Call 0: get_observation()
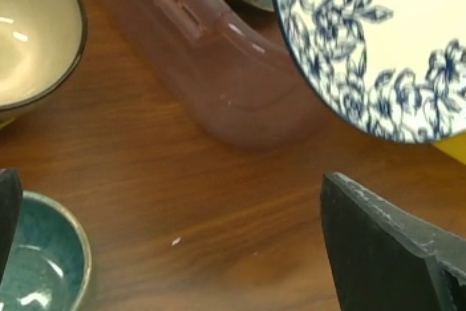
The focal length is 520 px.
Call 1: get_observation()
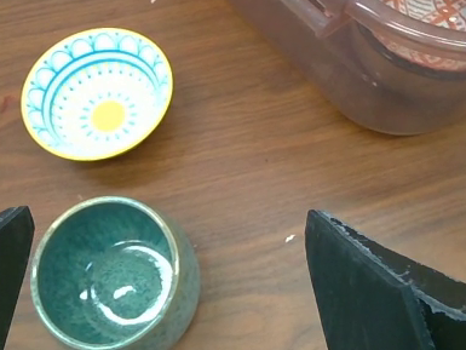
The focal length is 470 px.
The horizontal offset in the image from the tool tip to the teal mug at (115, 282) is 4.9 cm to the left.
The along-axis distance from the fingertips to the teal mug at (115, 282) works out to 7.6 cm.
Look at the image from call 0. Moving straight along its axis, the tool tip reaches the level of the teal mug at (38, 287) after 6.0 cm.
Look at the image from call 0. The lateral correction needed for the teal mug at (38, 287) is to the left.
